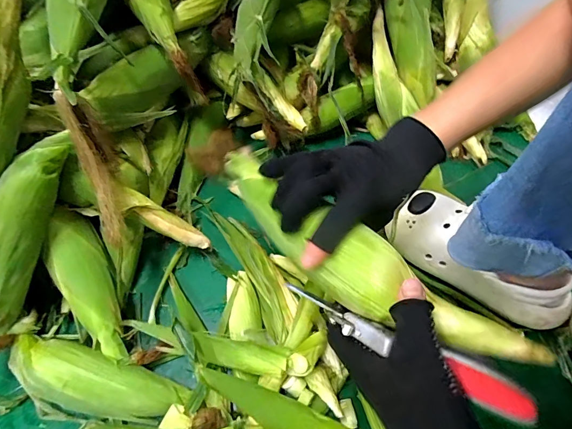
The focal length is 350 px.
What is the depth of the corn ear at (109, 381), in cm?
41.5
